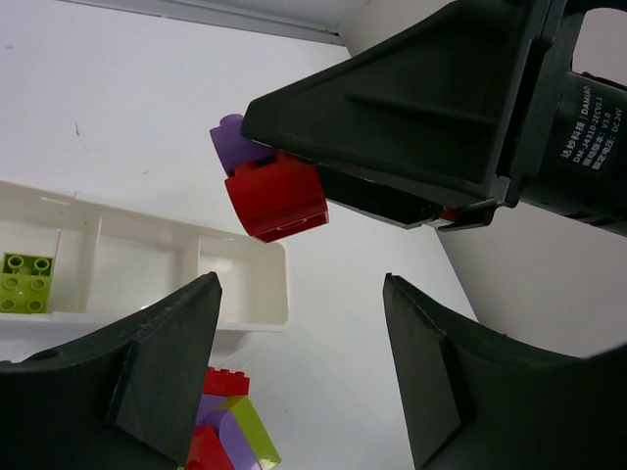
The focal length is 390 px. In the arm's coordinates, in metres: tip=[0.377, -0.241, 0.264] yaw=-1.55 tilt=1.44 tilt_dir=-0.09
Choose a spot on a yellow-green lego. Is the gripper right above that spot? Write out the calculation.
Yellow-green lego: pixel (26, 273)
Where the gripper would land: (118, 378)
Gap right in the image ≈ -0.087 m
Gap up in the image ≈ 0.065 m
Image right, in the arm's axes = (cos(yaw), sin(yaw)) = (cos(-1.55), sin(-1.55)) = (0.021, -1.000)
Image up, in the arm's axes = (-sin(yaw), cos(yaw)) = (1.000, 0.021)
Move = gap right × image right + gap up × image up = -0.087 × (0.021, -1.000) + 0.065 × (1.000, 0.021) = (0.063, 0.088) m
Target = tip + move = (0.377, -0.241) + (0.063, 0.088) = (0.440, -0.153) m
Distance to move = √(0.063² + 0.088²) = 0.108 m
Lined up (within 0.02 m)? 0.108 ≥ 0.02, so no
